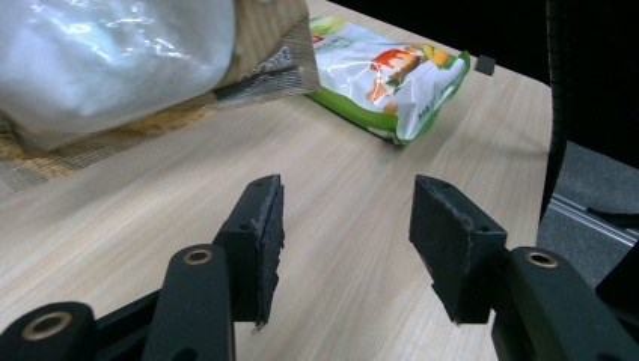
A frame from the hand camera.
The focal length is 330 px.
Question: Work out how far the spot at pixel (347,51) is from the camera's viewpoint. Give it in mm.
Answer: The camera is 279 mm from the spot at pixel (347,51).

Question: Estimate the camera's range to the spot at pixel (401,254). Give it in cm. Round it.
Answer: The spot at pixel (401,254) sits about 19 cm away.

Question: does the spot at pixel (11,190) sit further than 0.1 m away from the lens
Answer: Yes.

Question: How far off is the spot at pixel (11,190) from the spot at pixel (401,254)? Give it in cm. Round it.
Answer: Close to 22 cm.

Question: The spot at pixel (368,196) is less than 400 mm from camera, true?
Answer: Yes.

